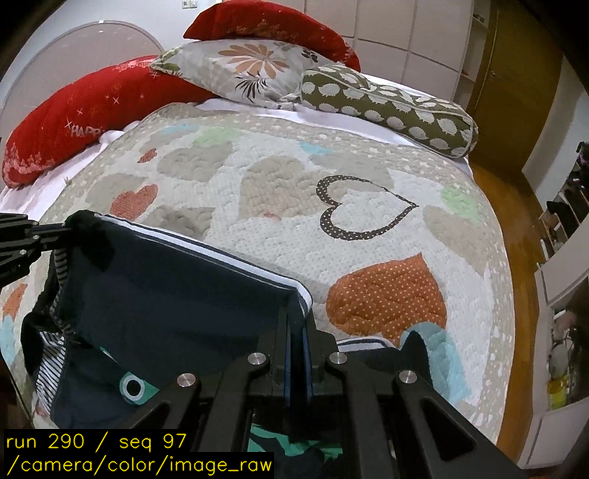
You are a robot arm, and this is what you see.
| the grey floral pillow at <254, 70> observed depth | 42.2 cm |
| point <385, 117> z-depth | 38.0 cm |
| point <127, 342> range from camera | 13.6 cm |
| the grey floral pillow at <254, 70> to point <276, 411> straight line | 62.8 cm |
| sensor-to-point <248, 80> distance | 41.3 cm |
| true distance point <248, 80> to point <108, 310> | 53.2 cm |
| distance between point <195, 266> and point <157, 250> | 3.5 cm |
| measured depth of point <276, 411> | 6.3 cm |
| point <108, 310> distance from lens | 14.4 cm |
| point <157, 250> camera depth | 14.0 cm |
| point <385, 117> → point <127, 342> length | 54.3 cm |
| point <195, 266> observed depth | 13.6 cm |
